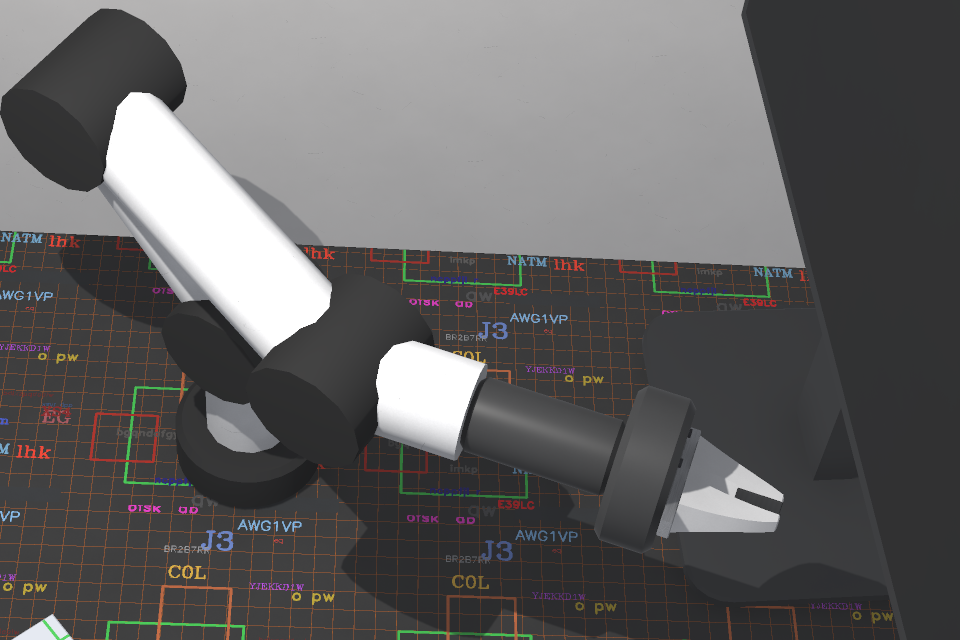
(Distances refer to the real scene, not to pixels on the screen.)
The spot at pixel x=725, y=581 lies at a distance from the spot at pixel x=782, y=137 of about 1 foot.
The distance between the lens and the spot at pixel x=257, y=470 is 4 feet.
Measured in 3D, the distance from the spot at pixel x=626, y=483 to the spot at pixel x=699, y=541 is 1 foot.
